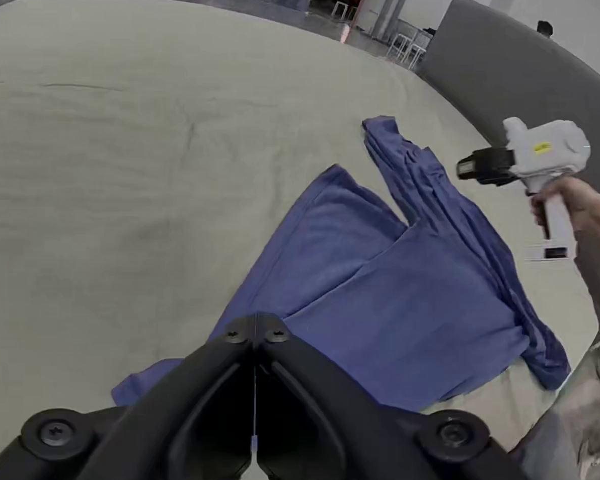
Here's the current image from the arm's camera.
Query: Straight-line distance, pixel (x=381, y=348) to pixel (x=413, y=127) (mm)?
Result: 607 mm
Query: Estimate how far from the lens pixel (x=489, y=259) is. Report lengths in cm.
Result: 41.7 cm
